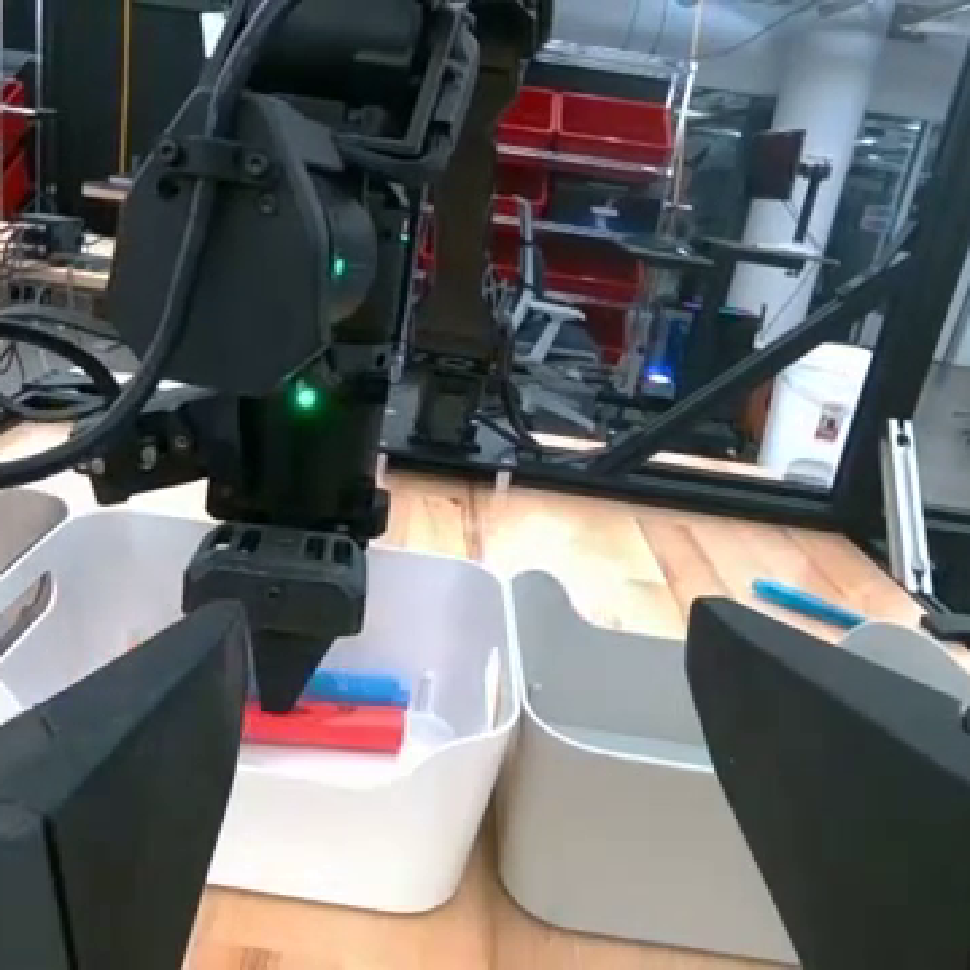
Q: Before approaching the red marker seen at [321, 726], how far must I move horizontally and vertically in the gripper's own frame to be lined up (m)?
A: 0.044 metres left, then 0.171 metres down
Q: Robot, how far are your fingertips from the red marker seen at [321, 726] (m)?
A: 0.288 metres
